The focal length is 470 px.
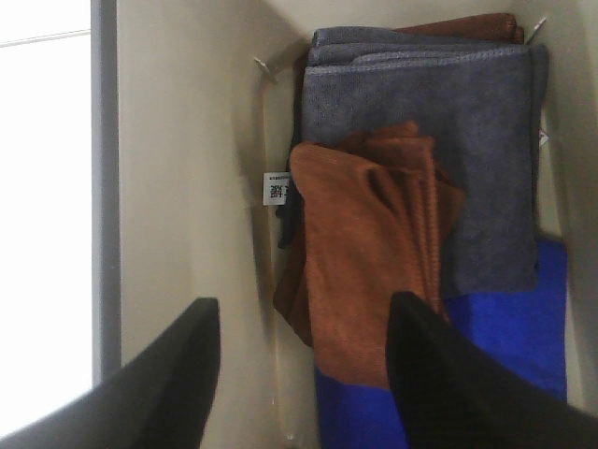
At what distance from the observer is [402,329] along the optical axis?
10.6 cm

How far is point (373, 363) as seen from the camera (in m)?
0.274

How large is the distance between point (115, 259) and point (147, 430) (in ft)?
0.422

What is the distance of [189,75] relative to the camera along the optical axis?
264 mm

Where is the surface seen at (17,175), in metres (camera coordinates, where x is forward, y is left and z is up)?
(0.426, 0.254, 0.030)

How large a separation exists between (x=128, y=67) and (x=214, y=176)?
0.313ft

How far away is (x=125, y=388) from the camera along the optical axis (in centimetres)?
7.7

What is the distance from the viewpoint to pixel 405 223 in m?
0.273

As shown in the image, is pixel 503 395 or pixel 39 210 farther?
pixel 39 210

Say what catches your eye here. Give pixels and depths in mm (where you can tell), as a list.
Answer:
- small white label (274,190): 364 mm
- rust-orange folded towel (364,243)
- bright blue cloth (505,345): 308 mm
- folded grey-blue towel (467,121): 315 mm

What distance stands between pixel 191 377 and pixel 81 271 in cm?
35.4

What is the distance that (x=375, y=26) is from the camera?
337mm

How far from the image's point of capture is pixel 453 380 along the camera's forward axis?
0.079 meters

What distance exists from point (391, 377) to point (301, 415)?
0.268m

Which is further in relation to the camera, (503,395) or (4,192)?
(4,192)

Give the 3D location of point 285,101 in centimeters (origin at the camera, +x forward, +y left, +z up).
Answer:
(37.5, 1.1, 8.6)

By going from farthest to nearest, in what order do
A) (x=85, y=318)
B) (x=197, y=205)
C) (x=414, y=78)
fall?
1. (x=85, y=318)
2. (x=414, y=78)
3. (x=197, y=205)

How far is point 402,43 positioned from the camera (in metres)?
0.329
